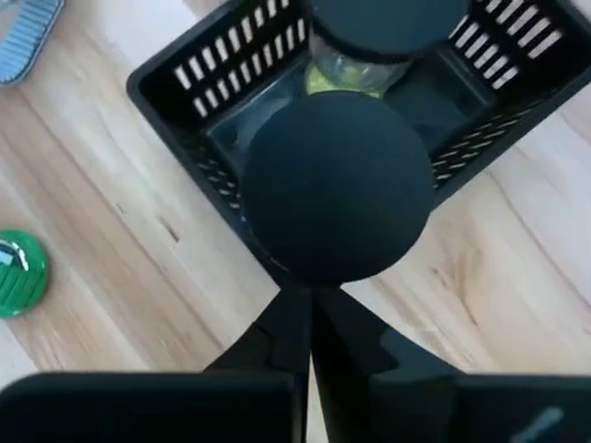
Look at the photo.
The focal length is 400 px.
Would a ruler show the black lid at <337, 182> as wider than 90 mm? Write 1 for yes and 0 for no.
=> 0
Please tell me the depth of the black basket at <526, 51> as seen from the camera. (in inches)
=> ~6.8 in
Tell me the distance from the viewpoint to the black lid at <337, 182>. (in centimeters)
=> ~9.1 cm
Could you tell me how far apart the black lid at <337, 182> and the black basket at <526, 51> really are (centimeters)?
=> ~14.3 cm
